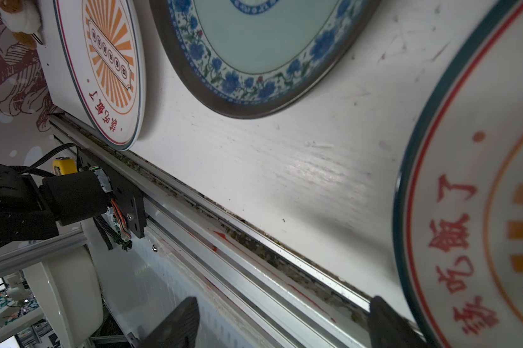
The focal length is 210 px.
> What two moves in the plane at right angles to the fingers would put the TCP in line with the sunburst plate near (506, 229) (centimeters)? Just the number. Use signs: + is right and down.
(8.1, -4.1)
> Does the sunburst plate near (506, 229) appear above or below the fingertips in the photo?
above
